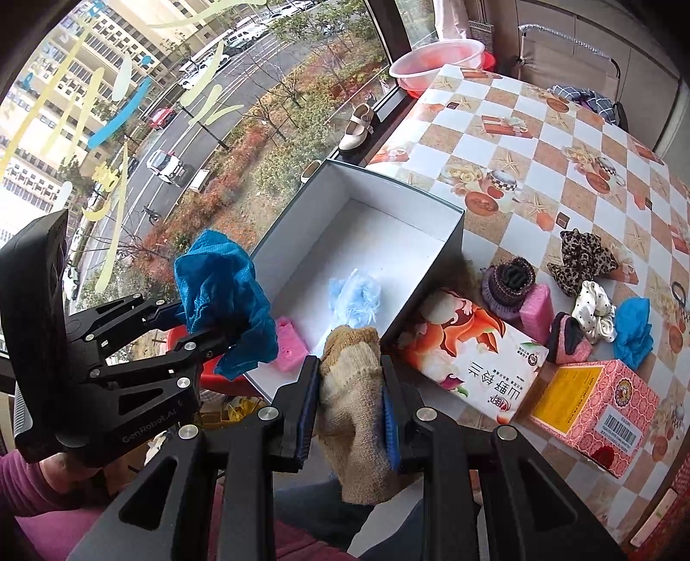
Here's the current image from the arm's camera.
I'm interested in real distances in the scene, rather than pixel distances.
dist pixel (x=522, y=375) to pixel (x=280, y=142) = 1853 mm
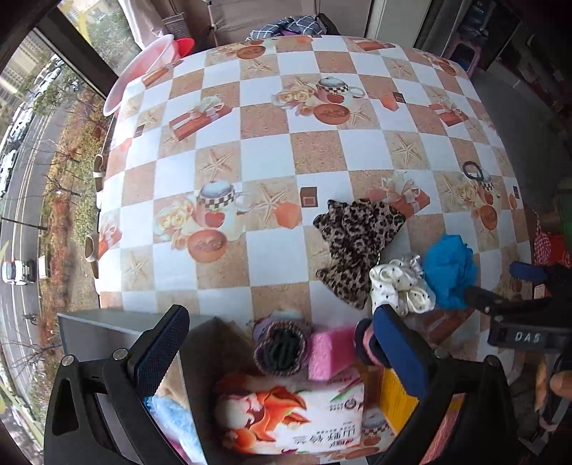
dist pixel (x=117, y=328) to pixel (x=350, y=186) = 295 mm
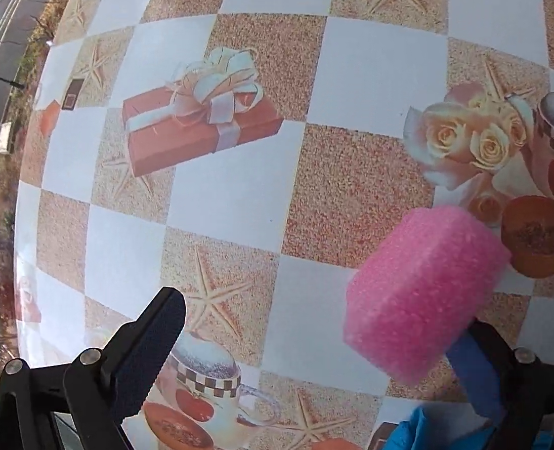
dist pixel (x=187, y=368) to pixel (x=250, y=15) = 205 mm
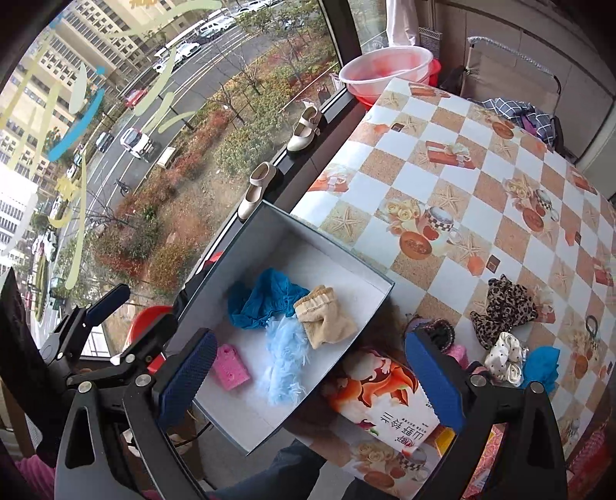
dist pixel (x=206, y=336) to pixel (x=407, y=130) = 475 mm
